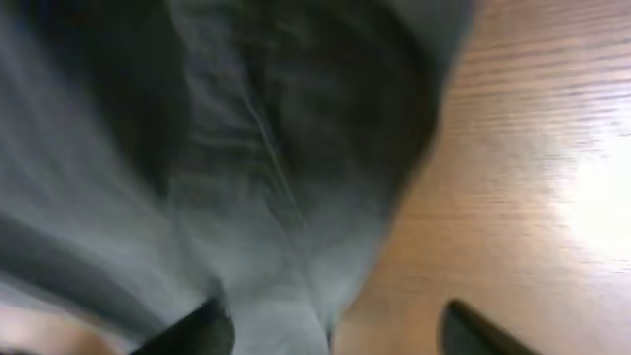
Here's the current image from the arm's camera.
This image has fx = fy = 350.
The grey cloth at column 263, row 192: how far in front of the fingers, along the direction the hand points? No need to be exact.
5 centimetres.
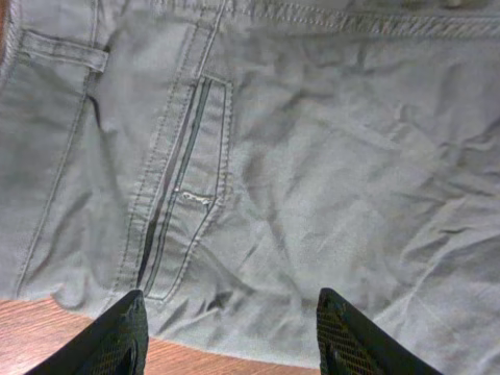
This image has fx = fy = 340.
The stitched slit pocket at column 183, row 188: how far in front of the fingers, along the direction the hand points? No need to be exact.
10 centimetres.
